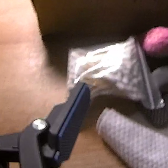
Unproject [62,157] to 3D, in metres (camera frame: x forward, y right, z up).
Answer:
(0.082, -0.011, -0.033)

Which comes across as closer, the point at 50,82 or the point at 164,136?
the point at 164,136

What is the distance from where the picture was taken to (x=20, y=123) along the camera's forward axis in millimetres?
191

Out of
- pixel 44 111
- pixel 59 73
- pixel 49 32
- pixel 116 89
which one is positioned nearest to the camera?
pixel 116 89

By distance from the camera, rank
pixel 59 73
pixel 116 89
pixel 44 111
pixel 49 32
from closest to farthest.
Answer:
pixel 116 89, pixel 44 111, pixel 59 73, pixel 49 32

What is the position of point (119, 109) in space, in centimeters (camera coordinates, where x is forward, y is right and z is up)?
(19.7, 3.6, -2.6)

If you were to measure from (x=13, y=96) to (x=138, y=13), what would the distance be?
182mm

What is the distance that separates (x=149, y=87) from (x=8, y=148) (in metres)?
0.14

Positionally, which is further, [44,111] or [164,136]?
[44,111]

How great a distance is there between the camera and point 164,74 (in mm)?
185

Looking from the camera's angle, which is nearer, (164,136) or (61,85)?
(164,136)

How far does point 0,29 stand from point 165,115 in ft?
0.80

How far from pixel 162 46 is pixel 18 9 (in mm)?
230

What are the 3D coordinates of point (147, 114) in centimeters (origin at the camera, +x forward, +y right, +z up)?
(18.7, 6.2, -3.2)

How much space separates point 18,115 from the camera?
19.5 centimetres

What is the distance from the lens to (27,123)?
0.19 meters

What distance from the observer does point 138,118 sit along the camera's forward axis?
0.623ft

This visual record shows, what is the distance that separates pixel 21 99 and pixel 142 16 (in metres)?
0.18

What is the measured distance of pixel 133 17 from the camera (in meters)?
0.23

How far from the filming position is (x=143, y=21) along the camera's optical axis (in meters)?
0.24

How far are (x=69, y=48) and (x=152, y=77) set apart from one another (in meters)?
0.11

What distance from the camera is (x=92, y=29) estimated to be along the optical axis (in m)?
0.25

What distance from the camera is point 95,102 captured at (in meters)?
0.20
